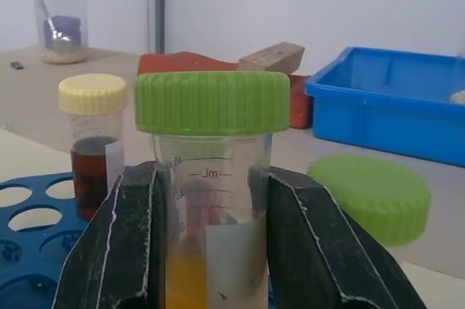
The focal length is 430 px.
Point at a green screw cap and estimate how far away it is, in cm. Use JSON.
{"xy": [384, 196], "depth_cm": 12.4}
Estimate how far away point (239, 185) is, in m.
0.085
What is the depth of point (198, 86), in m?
0.079
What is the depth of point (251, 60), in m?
0.477
